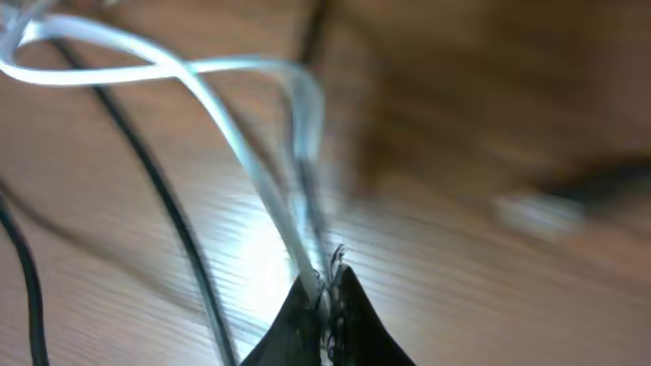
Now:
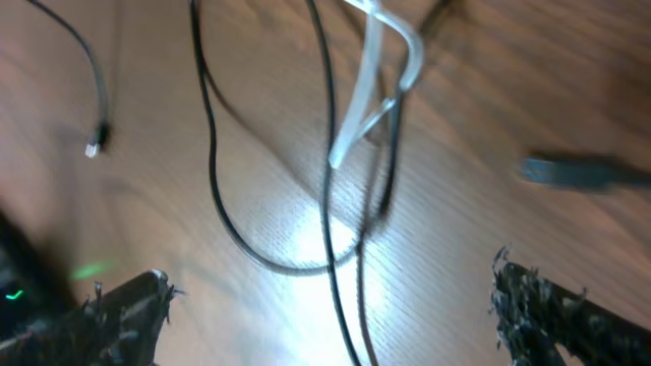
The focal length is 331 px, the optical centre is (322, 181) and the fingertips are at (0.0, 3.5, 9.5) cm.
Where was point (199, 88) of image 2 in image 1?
[5, 230]
